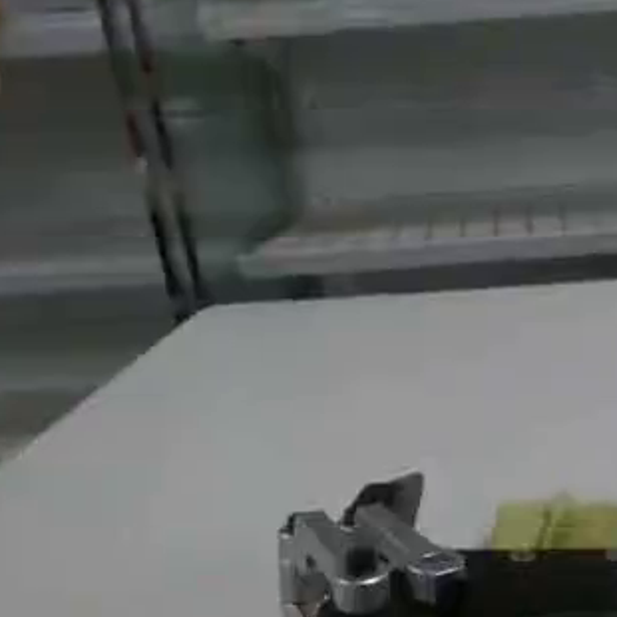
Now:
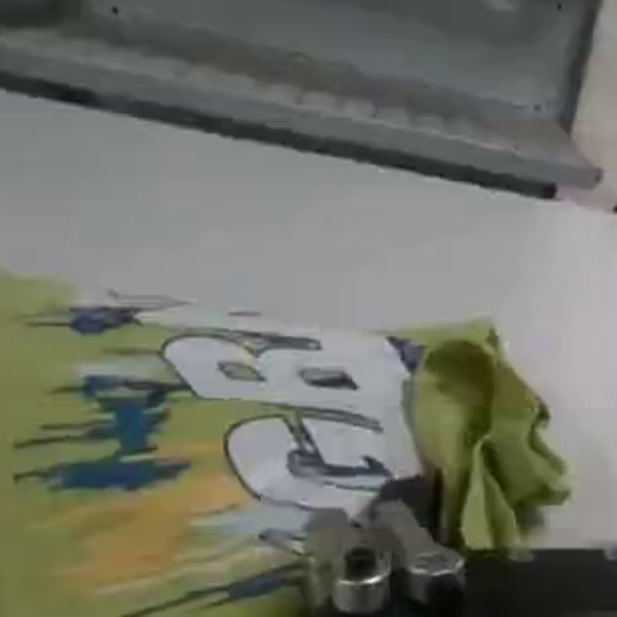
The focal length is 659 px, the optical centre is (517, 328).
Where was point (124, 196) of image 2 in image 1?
[460, 363]
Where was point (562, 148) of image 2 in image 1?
out of view
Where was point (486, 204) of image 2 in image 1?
out of view
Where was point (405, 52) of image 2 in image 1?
[566, 162]
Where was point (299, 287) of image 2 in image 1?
out of view
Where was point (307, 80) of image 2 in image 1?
[494, 212]
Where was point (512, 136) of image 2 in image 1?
out of view
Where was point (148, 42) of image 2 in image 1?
[361, 219]
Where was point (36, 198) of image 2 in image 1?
[406, 382]
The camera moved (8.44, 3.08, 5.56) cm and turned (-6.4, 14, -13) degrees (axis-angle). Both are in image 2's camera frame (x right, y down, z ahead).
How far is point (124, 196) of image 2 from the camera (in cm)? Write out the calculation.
In image 1: (460, 363)
Lens distortion: small
Corrected for the turn = (460, 363) rotated by (6.4, -14, 13) degrees = (294, 256)
Parallax in x = 294 - 124 = 170 px
Pixels from centre = 294 - 517 = -223 px
Depth = (focal length * move right - pixels from centre * move ahead) / parallax = (659 * 8.44 - (-223) * 5.56) / 170 = (5561.96 - (-1239.88)) / 170 = 6801.84 / 170 = 40.0 cm
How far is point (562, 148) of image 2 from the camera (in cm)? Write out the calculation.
In image 1: out of view, so can't triangulate
Estimated depth ≈ 113.1 cm
